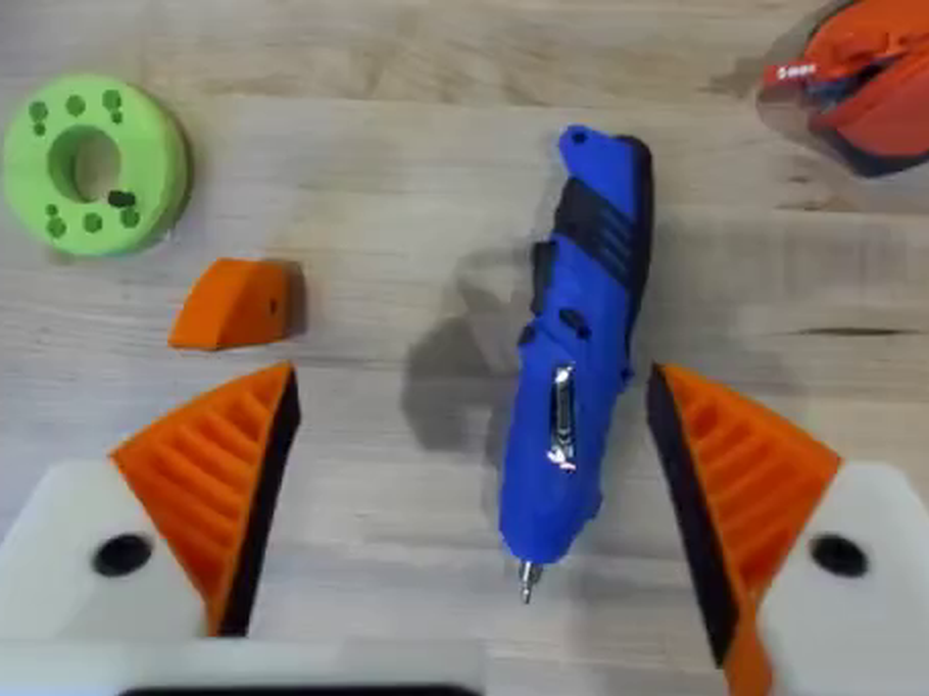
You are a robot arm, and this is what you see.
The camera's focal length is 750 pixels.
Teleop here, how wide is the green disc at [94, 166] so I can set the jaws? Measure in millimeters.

Around 92mm

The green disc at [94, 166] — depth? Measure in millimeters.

Around 385mm

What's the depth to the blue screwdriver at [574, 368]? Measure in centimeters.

Around 33.7cm

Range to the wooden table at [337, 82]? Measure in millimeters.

Around 377mm

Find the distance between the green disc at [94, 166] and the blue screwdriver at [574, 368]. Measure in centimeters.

Around 26.6cm

